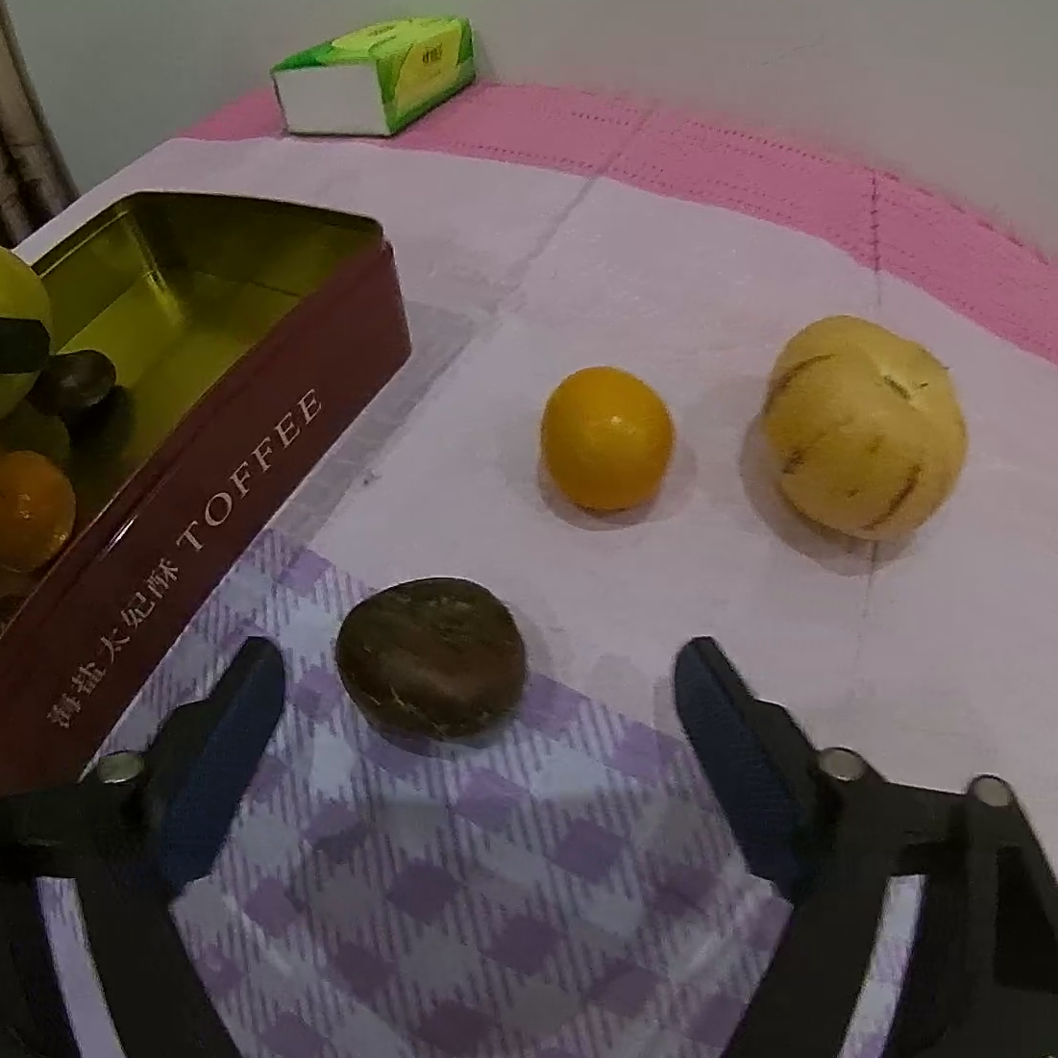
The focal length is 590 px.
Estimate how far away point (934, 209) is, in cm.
26.4
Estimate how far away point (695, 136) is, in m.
0.316
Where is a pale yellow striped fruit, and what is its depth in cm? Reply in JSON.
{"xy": [864, 429], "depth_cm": 11.9}
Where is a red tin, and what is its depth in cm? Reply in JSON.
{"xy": [215, 528], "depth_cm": 15.0}
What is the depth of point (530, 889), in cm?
10.9
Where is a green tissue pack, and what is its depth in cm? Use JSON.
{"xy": [379, 76], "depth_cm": 30.7}
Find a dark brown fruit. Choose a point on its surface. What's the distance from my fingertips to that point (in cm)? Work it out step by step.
Where the fingertips would meet: at (484, 652), depth ≈ 12.9 cm
Dark brown fruit: at (431, 657), depth ≈ 11.5 cm
Forward = object depth − fingertip depth = 11.5 − 12.9 = -1.4 cm
Right of the fingertips ≈ -1.1 cm
Down from the fingertips ≈ -0.3 cm
Distance = √(forward² + right² + down²) = √((-1.4)² + (-1.1)² + (-0.3)²) = 1.8 cm
